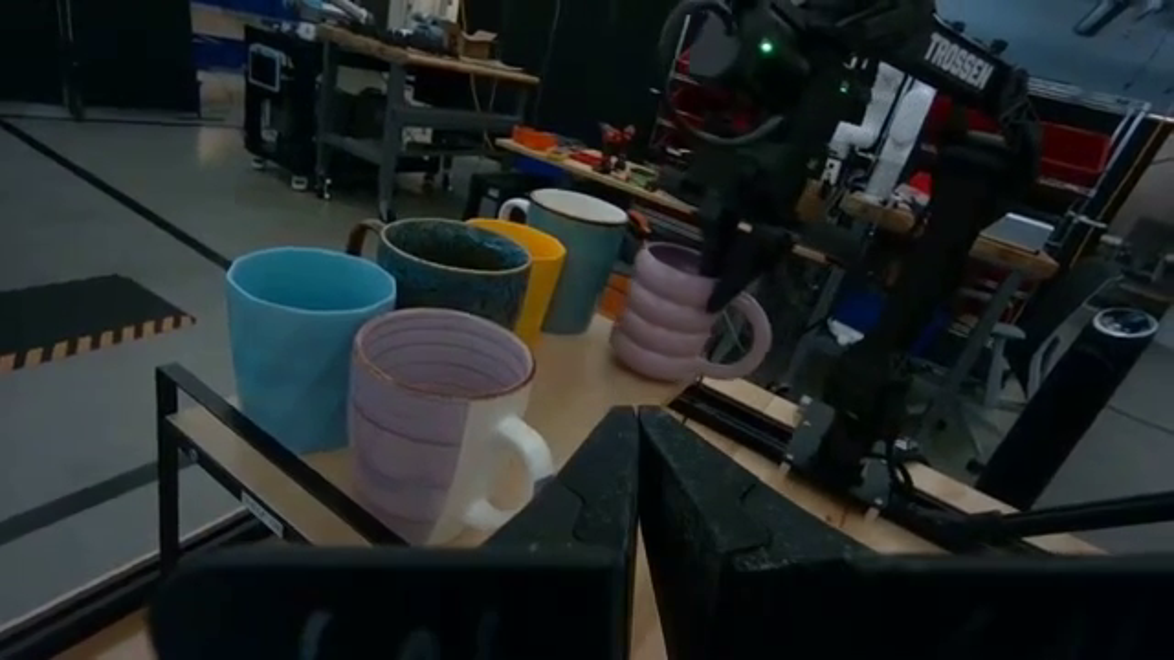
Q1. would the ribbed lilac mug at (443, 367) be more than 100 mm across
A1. No.

